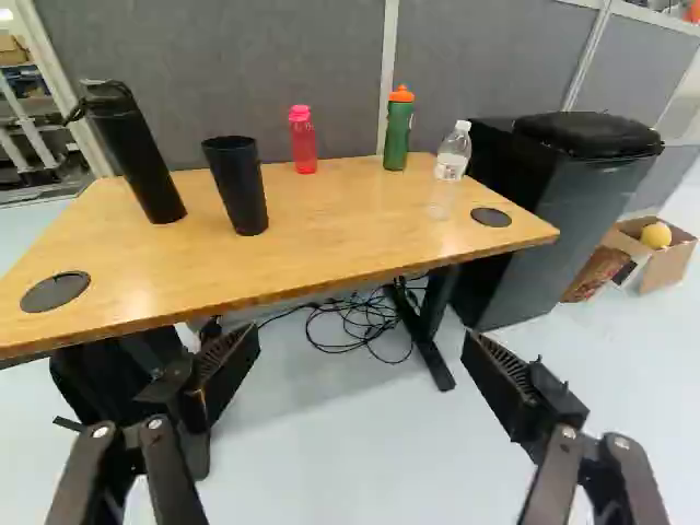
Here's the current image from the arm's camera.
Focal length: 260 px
Looking through the camera, the green bottle located at (398, 131) is about 0.74 meters away.
Looking through the camera, pixel (403, 303) is about 1.10 meters away.
Ranking the wooden table located at (317, 236) and pixel (526, 195) by depth, the farther comes out as pixel (526, 195).
Comparing pixel (173, 311) and the pink bottle located at (303, 140), the smaller distance from the camera belongs to pixel (173, 311).
The estimated depth of pixel (651, 91) from the camera is 1.21 meters.
In the real scene, the green bottle located at (398, 131) and the pink bottle located at (303, 140) are separated by 0.27 meters, point to point.
As the crow flies, the wooden table located at (317, 236) to pixel (651, 91) is 1.85 meters.
From where the picture was taken, pixel (70, 277) is about 0.43 meters away.
